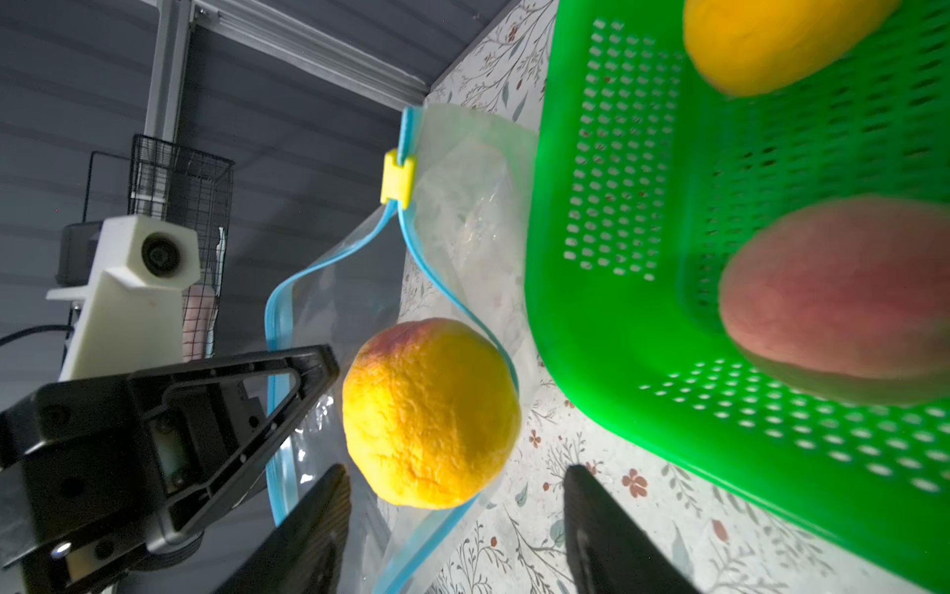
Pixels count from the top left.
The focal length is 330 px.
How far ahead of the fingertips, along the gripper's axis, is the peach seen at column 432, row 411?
2.6 cm.

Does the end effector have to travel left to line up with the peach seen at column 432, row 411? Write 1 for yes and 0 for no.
1

